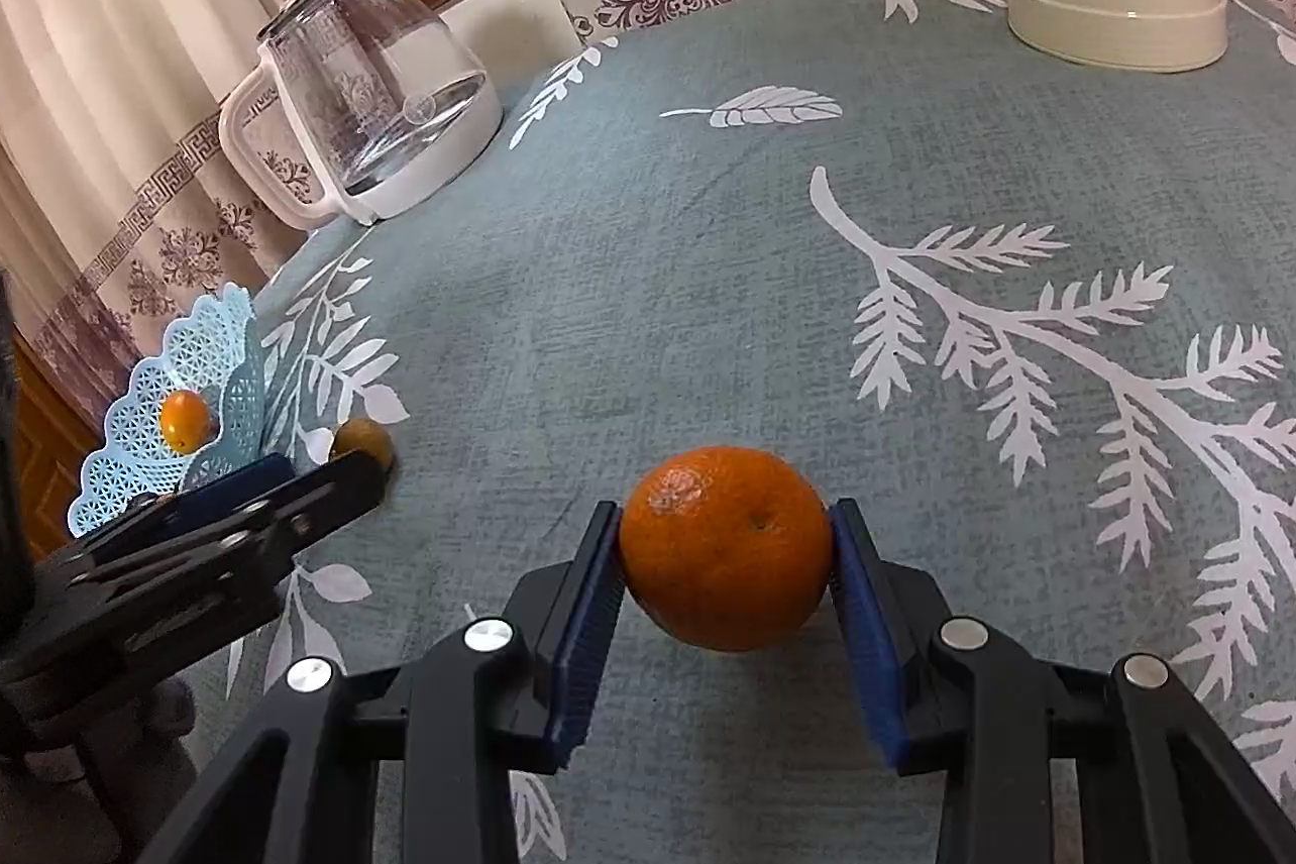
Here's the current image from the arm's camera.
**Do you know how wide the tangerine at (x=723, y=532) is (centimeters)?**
3.8 cm.

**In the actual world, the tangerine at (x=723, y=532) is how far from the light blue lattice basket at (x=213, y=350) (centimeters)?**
38.9 cm.

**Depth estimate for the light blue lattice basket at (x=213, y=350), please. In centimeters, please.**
30.2 cm.

